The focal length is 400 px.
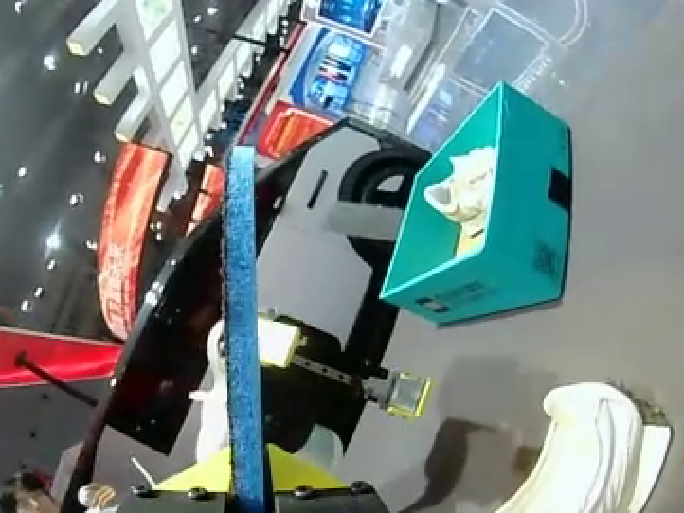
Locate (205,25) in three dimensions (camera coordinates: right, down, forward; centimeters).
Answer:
(-243.0, -475.9, 683.9)

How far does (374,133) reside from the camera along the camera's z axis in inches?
128.17

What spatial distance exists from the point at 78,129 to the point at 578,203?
275.68 inches

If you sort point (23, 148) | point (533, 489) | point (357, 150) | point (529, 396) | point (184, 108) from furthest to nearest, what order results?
1. point (184, 108)
2. point (23, 148)
3. point (357, 150)
4. point (529, 396)
5. point (533, 489)

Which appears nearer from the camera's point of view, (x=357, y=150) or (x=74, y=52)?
(x=357, y=150)

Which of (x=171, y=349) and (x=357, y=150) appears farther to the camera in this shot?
(x=357, y=150)

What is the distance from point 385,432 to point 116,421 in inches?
91.90

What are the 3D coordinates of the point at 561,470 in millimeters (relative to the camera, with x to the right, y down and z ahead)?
(191, 161, 259)

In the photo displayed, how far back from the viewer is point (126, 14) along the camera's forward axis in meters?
5.134

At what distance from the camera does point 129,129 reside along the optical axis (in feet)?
20.815

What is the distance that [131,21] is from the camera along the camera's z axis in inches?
209.46

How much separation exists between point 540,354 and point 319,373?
1.062 feet

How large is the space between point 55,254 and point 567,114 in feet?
23.579

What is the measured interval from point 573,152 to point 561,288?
22.3cm

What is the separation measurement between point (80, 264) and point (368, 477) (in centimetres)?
716.5

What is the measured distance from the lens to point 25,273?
498.7cm

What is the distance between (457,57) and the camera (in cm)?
471.8

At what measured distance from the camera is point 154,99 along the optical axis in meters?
6.557

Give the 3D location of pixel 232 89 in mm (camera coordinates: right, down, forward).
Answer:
(-2136, -3571, 7769)

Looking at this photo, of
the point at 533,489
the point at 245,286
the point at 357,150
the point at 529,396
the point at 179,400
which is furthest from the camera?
the point at 357,150

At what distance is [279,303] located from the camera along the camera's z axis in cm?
269.2

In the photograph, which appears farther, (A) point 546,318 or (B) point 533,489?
(A) point 546,318

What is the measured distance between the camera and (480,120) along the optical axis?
2.108ft
